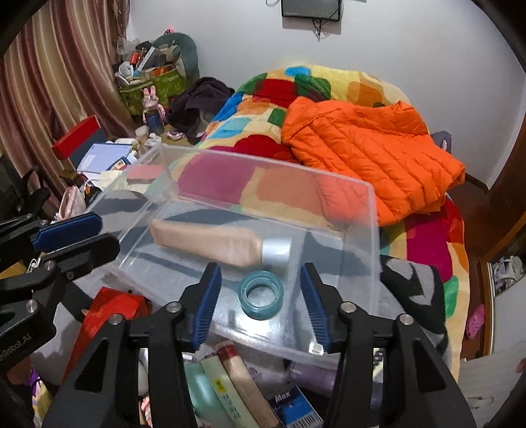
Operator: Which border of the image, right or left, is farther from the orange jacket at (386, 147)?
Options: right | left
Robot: left
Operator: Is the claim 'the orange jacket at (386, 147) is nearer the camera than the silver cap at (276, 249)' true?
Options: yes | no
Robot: no
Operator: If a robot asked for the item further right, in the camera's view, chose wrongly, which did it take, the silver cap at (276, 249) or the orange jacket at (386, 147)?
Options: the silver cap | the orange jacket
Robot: the silver cap
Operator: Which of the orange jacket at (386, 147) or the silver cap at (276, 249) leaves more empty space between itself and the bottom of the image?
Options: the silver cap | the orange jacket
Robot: the orange jacket
